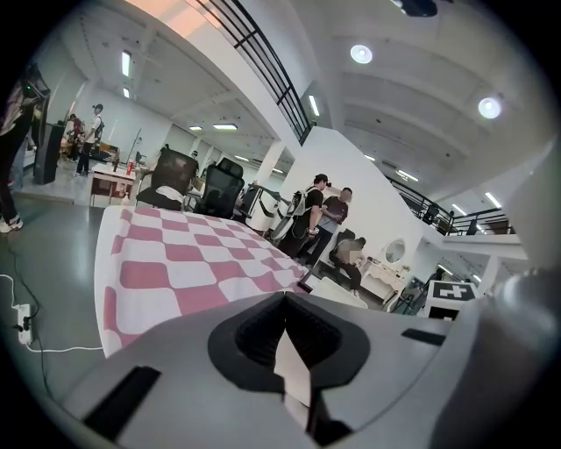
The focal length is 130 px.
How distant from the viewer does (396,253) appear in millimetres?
2524

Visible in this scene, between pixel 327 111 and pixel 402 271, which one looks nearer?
pixel 402 271

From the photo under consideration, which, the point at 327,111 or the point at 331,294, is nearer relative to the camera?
the point at 331,294

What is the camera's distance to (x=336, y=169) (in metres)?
3.161

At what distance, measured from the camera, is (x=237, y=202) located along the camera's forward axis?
251.7 cm

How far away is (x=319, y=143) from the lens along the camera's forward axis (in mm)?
3367

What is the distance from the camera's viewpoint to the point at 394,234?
8.606ft

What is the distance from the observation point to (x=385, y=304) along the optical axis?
2392 millimetres

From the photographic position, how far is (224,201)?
1567 millimetres

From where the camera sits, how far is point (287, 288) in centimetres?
34.1

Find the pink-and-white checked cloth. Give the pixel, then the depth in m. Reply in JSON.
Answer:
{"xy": [193, 262], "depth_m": 0.252}

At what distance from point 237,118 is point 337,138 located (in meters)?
2.768

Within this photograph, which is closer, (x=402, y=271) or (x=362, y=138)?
(x=402, y=271)

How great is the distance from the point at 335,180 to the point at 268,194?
1.832 metres

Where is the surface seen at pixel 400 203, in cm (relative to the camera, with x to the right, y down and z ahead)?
(284.6, -58.4, 257.6)

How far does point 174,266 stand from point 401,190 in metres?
6.038

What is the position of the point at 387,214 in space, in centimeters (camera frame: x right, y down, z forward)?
(249.8, -30.4, 269.8)

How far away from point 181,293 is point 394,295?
366.2 centimetres
